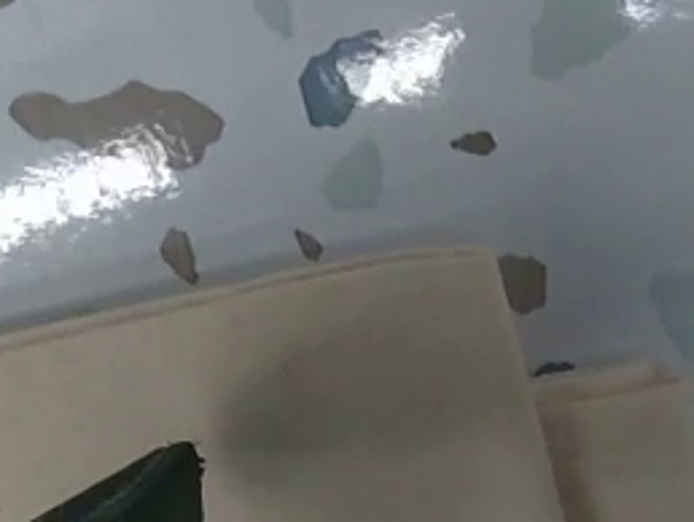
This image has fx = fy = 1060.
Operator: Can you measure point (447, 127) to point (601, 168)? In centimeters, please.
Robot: Looks like 2.4 cm.
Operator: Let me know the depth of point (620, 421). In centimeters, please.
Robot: Approximately 16.4 cm.
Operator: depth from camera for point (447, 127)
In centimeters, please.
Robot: Close to 16.0 cm.
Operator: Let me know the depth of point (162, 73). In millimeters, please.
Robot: It's roughly 165 mm from the lens.
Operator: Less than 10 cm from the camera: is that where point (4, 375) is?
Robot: No.
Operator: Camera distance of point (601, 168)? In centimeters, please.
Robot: Depth: 15.8 cm.
